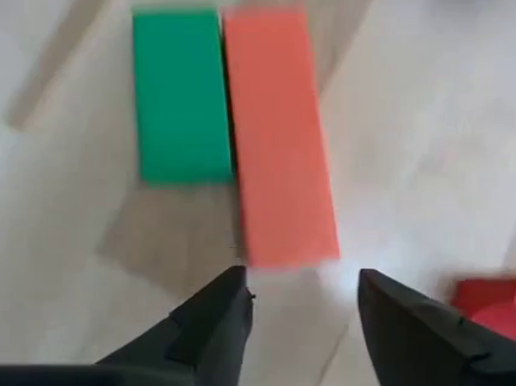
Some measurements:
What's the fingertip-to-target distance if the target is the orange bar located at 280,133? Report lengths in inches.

2.0 in

